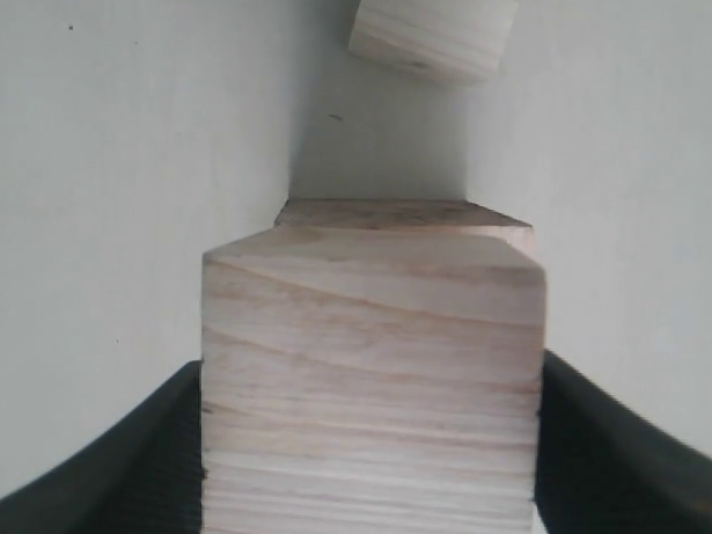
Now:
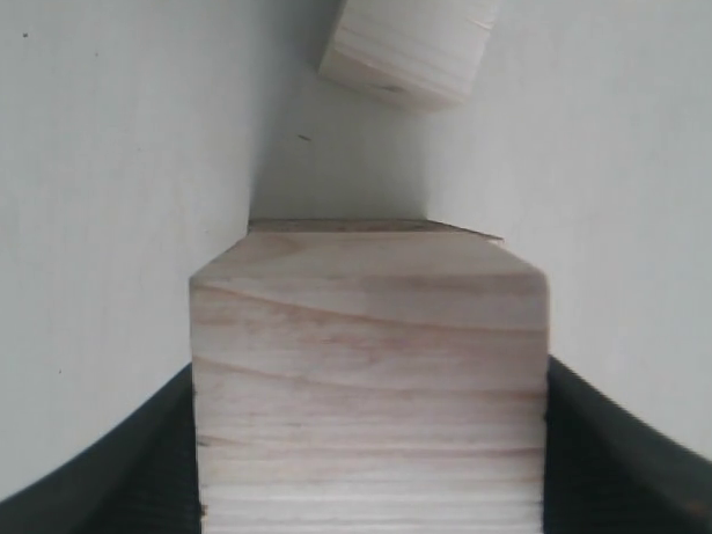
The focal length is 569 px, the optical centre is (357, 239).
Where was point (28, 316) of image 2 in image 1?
[84, 292]
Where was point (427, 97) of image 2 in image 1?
[454, 73]
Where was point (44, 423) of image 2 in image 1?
[102, 389]
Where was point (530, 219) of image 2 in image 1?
[574, 195]
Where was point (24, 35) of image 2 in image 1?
[70, 27]
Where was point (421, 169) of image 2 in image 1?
[457, 146]
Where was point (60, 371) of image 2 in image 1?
[115, 342]
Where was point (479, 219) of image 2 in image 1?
[519, 196]
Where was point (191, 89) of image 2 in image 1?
[226, 74]
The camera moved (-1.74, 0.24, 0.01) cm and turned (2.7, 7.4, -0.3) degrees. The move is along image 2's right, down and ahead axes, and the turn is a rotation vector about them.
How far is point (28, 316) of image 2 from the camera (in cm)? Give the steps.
Match in image 1: (84, 292)
Lens distortion: small
Without the rotation = (84, 292) rotated by (-2.7, -7.4, 0.3) degrees = (-15, 323)
Parallax in x = -15 − 28 = -43 px
Pixels from centre = -15 − 357 = -372 px
Depth = (focal length × move right − pixels from centre × move ahead) ÷ parallax = (569 × (-1.74) − (-372) × 0.01) ÷ (-43) = (-990.06 − (-3.72)) ÷ (-43) = -986.34 ÷ (-43) = 22.9 cm
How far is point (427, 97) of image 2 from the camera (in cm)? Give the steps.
Match in image 1: (454, 73)
Lens distortion: small
Without the rotation = (454, 73) rotated by (-2.7, -7.4, 0.3) degrees = (380, 104)
Parallax in x = 380 − 427 = -47 px
Pixels from centre = 380 − 357 = 23 px
Depth = (focal length × move right − pixels from centre × move ahead) ÷ parallax = (569 × (-1.74) − 23 × 0.01) ÷ (-47) = (-990.06 − 0.23) ÷ (-47) = -990.29 ÷ (-47) = 21.1 cm
